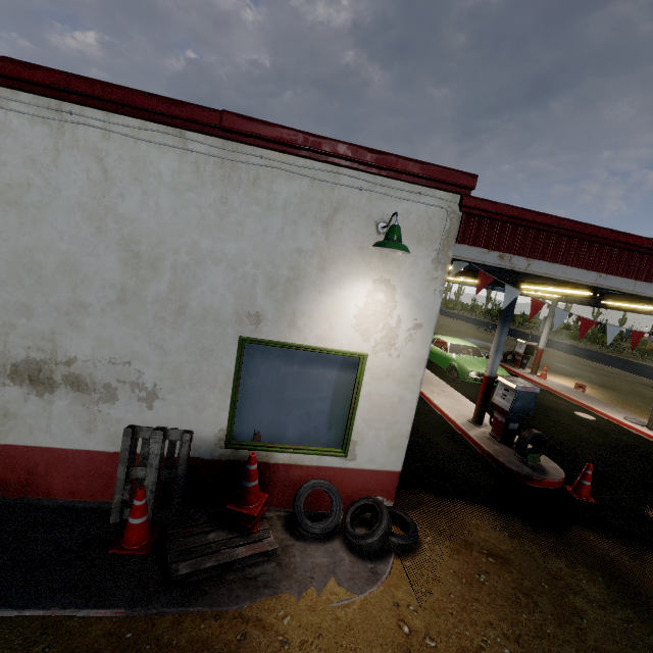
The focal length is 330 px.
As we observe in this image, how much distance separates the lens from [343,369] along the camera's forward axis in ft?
14.9

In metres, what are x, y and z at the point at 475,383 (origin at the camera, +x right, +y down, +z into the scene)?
(5.69, 2.16, 12.44)

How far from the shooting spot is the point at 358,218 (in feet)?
13.5

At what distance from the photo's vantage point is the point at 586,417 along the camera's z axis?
1167 centimetres

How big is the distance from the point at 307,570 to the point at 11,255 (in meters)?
4.99

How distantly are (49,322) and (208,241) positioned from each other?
6.86ft

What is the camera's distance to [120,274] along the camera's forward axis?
385 cm

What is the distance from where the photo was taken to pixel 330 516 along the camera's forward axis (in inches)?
182

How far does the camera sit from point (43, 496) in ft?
13.9

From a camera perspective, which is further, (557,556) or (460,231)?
(557,556)

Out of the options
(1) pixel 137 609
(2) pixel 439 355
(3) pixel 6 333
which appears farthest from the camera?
(2) pixel 439 355

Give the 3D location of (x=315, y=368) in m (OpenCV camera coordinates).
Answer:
(-0.15, 0.58, 4.49)

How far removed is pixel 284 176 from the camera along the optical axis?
3.90 m

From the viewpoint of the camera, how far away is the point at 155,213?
378 centimetres

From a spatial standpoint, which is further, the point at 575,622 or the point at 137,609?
the point at 575,622

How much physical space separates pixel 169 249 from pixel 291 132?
6.44 feet

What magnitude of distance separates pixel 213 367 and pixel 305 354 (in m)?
1.20

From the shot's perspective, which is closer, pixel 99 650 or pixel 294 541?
pixel 99 650

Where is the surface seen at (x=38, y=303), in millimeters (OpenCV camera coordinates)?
(-3338, -266, 3781)

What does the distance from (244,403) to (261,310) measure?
131cm

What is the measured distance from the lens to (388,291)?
437 centimetres

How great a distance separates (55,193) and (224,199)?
1.80 meters

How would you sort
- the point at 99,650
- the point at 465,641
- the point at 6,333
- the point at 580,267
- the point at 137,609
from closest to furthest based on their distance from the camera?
the point at 99,650 < the point at 137,609 < the point at 465,641 < the point at 6,333 < the point at 580,267
